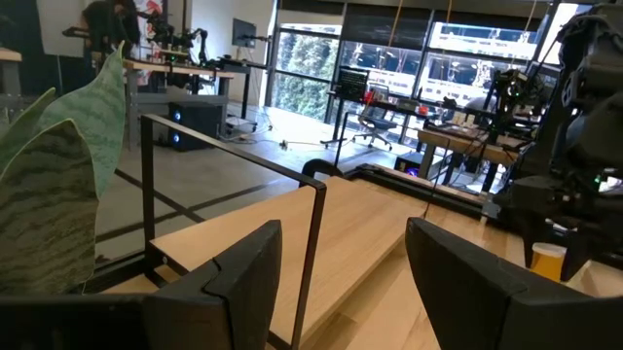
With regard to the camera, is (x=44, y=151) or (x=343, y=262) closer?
(x=44, y=151)

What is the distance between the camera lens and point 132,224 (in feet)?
6.55

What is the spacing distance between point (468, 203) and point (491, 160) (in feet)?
3.71

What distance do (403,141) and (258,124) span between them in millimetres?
1943

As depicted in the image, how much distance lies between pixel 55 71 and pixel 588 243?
4136mm

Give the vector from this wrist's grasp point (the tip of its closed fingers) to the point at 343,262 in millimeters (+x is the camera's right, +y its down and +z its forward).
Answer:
(23, 79, 255)

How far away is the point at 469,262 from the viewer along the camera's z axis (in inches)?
2.81

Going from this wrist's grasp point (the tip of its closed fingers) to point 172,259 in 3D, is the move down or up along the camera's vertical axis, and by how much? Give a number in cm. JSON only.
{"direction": "down", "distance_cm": 6.3}

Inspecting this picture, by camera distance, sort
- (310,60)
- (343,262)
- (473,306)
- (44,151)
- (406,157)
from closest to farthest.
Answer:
(473,306), (44,151), (343,262), (406,157), (310,60)

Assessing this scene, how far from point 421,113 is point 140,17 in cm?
298.0

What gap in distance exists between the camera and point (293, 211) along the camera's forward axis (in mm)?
471

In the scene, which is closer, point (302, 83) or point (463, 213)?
point (463, 213)

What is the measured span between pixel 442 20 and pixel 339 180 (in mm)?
3839

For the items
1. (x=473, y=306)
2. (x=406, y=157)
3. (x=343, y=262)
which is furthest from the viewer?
(x=406, y=157)

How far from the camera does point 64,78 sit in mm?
3149

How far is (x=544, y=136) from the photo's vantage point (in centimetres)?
59.8

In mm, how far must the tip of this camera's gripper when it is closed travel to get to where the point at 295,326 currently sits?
160

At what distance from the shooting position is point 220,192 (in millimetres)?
2588

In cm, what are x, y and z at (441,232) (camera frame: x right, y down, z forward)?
(3.7, 1.6, 9.1)

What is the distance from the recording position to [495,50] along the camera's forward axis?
355.8cm

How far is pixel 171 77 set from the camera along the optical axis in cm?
318.1

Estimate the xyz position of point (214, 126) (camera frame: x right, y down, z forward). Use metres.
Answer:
(-1.011, -0.519, 3.194)

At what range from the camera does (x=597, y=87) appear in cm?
37.9

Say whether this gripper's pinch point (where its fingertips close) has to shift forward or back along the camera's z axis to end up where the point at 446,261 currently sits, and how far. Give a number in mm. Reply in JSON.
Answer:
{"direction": "back", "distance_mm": 30}

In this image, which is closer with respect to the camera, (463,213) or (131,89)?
(463,213)

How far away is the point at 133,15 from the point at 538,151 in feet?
11.87

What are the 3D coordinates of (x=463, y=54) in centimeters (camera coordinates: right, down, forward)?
(175.1, -144.3, 366.5)
